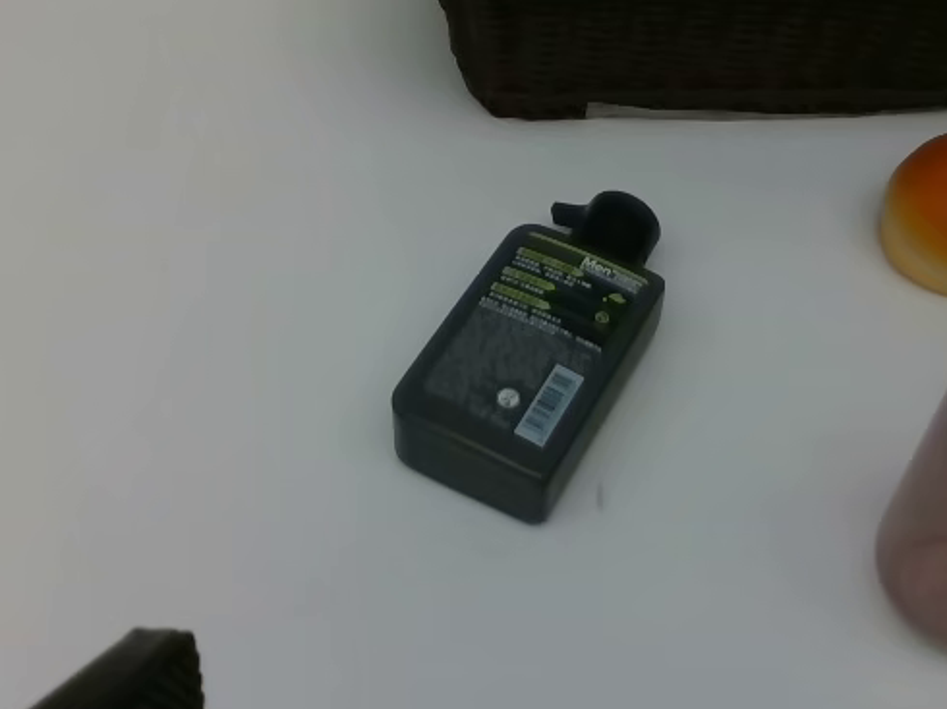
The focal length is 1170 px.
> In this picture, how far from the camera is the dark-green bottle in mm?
The dark-green bottle sits about 406 millimeters away.
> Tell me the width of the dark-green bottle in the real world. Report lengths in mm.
65 millimeters wide.
